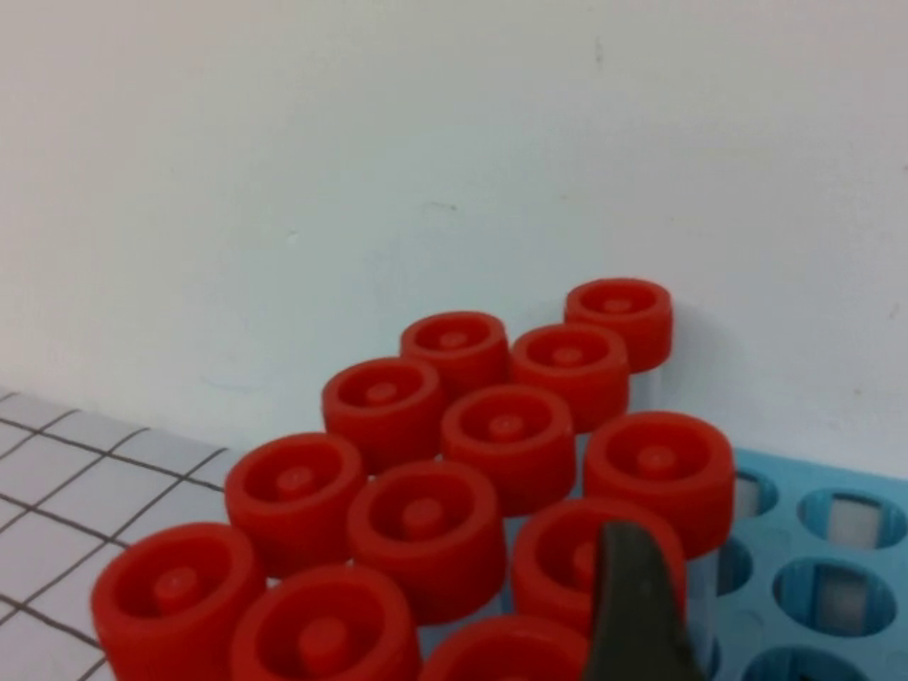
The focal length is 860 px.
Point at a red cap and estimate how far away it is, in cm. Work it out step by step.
Position in the image: (172, 596)
Opposite edges: (91, 602), (251, 602)
Size in pixels = 251 - 91 = 160 px
Real size ≈ 2.9 cm
Distance = focal length · real size / size in pixels = 860 · 2.9 / 160 = 15.6 cm
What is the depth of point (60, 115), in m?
0.373
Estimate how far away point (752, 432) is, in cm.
26.8
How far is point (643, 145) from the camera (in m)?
0.244
